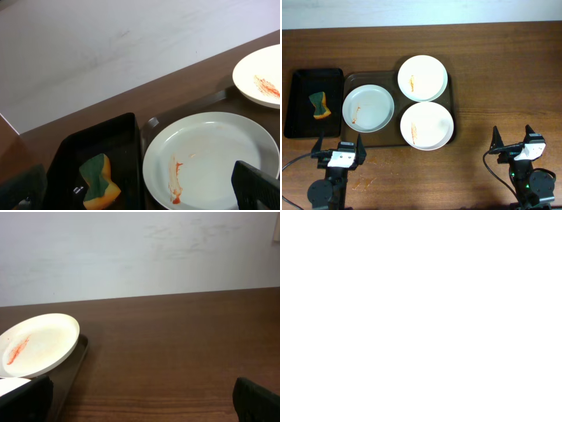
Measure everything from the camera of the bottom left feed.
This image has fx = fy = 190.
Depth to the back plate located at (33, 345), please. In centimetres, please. 41.9 centimetres.
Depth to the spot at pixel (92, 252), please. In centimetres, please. 57.0 centimetres.
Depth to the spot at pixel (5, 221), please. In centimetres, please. 54.3 centimetres.
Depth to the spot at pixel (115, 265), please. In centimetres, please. 58.6 centimetres.
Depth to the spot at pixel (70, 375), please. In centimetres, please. 34.4 centimetres.
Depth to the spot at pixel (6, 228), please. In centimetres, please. 55.4 centimetres.
